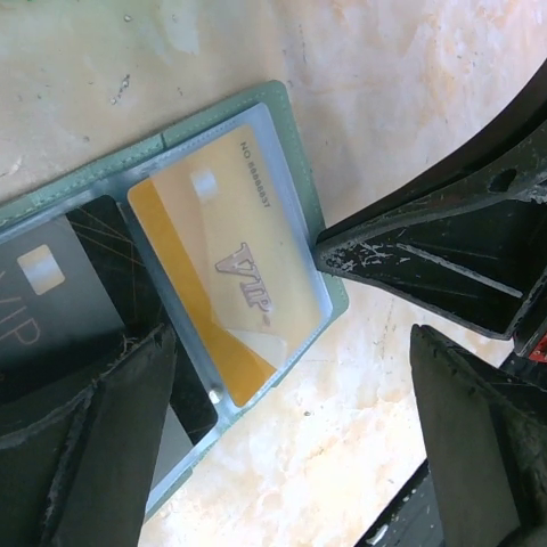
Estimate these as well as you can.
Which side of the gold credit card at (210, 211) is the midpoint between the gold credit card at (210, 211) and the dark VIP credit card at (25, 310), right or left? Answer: left
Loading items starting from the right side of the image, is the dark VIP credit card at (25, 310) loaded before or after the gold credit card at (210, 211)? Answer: after
